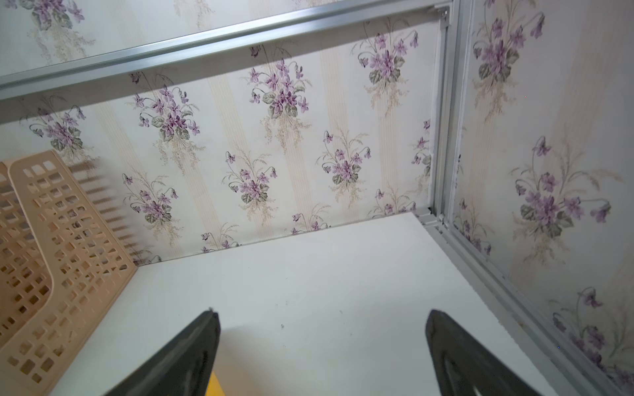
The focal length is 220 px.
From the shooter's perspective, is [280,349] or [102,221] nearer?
[280,349]

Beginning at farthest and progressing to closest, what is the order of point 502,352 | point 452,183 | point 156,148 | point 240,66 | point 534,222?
1. point 452,183
2. point 156,148
3. point 240,66
4. point 534,222
5. point 502,352

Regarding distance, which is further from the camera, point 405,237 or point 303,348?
point 405,237

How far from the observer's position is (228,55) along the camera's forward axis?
0.387 meters

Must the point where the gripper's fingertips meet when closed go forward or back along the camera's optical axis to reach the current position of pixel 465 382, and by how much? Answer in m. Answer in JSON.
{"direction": "back", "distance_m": 0.019}

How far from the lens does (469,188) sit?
43.9 centimetres

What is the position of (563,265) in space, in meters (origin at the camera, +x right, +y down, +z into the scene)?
(0.322, 0.084, 0.290)

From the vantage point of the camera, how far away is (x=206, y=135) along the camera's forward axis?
0.443 meters

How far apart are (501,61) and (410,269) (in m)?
0.326

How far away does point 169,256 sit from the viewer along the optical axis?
0.555m

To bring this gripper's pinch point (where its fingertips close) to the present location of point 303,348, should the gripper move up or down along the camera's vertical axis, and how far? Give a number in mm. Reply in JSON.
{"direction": "down", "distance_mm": 141}

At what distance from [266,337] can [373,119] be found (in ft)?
1.334

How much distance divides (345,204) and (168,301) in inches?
15.73

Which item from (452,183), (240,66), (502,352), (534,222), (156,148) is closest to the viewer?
(502,352)

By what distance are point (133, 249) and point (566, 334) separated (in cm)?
81.8

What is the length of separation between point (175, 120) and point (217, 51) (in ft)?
0.506

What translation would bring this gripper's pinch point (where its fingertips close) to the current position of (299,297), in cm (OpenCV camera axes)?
(-2.9, 10.5, 27.4)

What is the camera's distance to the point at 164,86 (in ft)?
1.318

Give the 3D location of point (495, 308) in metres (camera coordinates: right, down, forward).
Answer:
(0.247, 0.143, 0.306)

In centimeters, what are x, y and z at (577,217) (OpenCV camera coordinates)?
(31.2, 2.3, 26.5)

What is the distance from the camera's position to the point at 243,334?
33.3cm

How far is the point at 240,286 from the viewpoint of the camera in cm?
41.4

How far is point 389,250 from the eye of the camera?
1.389 ft

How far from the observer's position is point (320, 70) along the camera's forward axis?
0.407 m

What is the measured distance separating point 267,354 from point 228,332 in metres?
0.078

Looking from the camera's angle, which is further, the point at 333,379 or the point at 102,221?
the point at 102,221

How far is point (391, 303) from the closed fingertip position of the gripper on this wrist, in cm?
28.1
